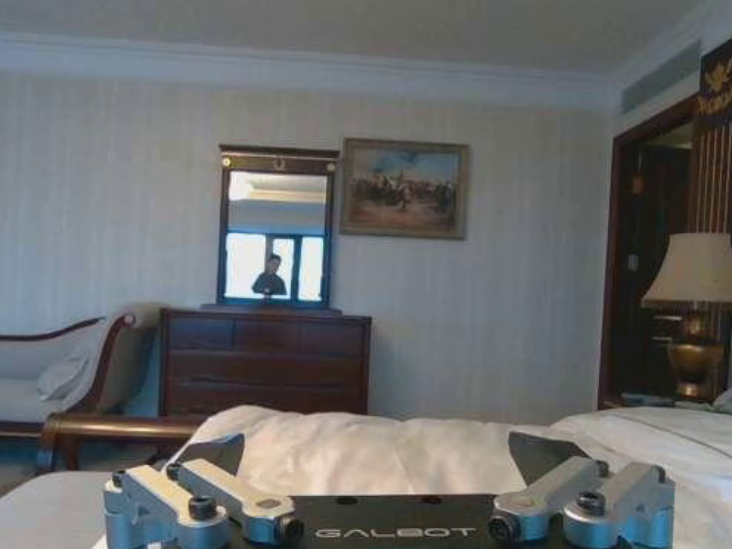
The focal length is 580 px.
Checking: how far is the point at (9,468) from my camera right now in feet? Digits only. 9.4
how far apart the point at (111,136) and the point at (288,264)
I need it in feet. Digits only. 4.5
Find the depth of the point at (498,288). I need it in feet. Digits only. 12.5
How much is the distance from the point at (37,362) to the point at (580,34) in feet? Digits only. 12.0
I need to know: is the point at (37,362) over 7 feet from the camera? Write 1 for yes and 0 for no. 1
